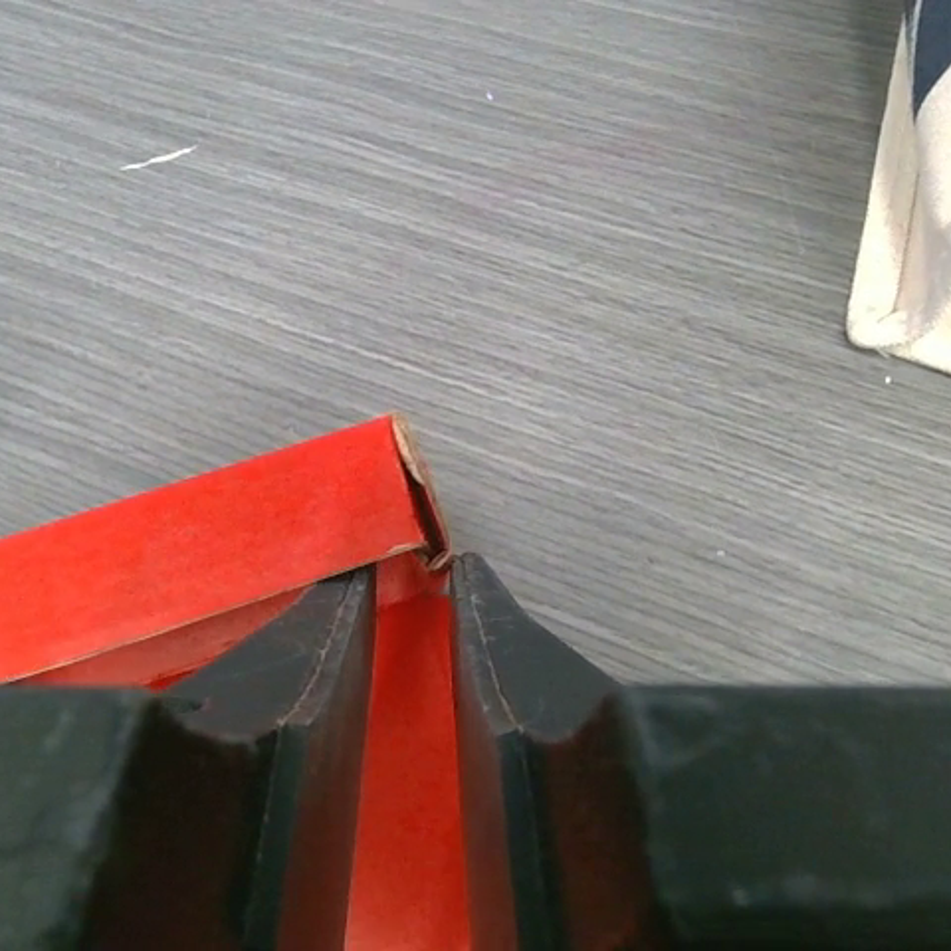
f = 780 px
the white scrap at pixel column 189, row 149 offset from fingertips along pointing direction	16.7 cm
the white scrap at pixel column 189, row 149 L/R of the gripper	Left
